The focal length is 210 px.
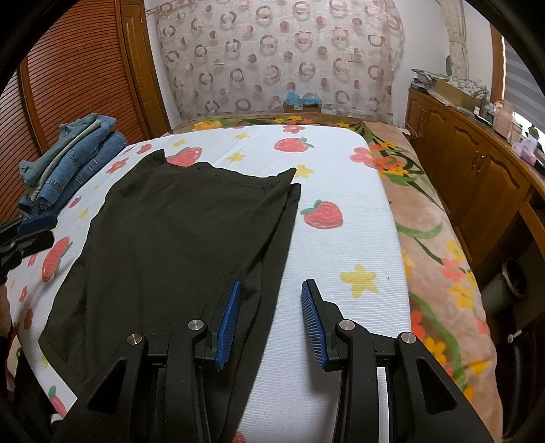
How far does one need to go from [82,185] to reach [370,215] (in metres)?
0.449

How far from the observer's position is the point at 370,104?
1524mm

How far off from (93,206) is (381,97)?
208.5 cm

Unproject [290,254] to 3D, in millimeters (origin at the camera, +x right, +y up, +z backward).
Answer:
(16, -11, -152)

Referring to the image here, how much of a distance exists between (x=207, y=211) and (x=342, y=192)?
0.397 feet

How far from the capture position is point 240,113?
5.885 feet

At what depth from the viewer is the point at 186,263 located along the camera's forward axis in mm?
152

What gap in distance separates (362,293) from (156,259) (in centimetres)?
14.7

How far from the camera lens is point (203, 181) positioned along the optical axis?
0.218 metres

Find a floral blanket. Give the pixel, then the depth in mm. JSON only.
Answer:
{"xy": [443, 256], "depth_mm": 414}

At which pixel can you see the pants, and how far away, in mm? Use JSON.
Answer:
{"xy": [177, 239], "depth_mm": 168}

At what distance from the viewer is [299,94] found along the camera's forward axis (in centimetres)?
159.8

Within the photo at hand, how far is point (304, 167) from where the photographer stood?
22.5 cm

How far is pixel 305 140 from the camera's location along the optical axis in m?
0.270

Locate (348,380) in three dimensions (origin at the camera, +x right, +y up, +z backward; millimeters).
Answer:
(25, -43, -55)

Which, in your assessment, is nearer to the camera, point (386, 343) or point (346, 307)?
point (386, 343)

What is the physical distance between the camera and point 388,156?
2.544 feet

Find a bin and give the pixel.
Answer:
(511, 283)

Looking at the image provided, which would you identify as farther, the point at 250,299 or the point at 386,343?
the point at 250,299

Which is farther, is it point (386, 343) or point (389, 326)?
point (389, 326)
